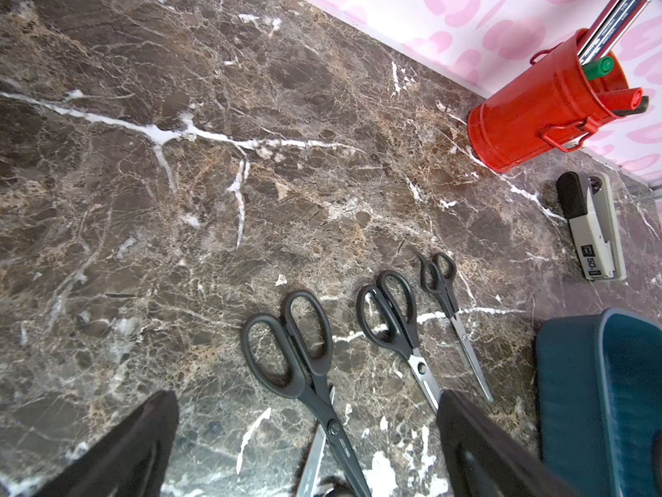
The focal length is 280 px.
- nearest fingertip candidate the black-handled scissors at 305,385 vs the navy-handled scissors at 402,340: The black-handled scissors
